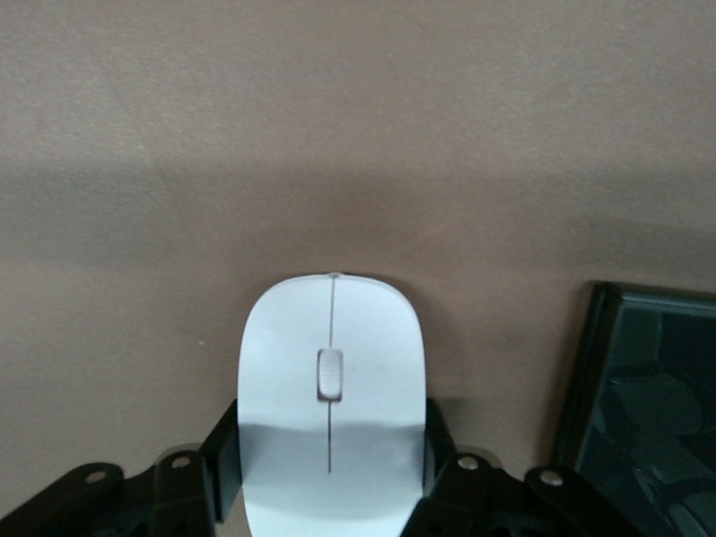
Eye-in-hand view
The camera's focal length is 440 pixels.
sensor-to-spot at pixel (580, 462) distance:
0.139 m.
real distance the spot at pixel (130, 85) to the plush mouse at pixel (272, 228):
Not found.
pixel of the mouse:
(333, 379)
